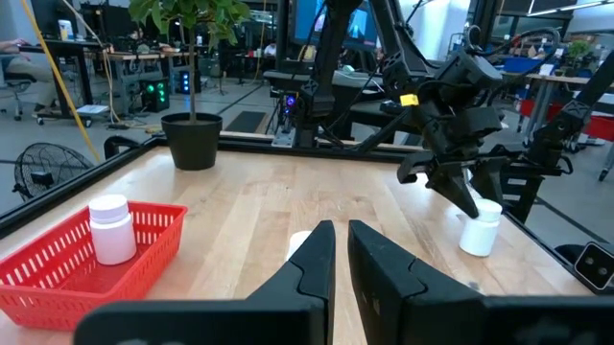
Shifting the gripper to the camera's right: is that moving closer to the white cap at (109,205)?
No
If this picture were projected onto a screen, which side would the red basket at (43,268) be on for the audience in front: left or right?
Left
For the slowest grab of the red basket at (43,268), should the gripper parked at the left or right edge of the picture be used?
Right
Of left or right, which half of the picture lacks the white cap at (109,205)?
Right
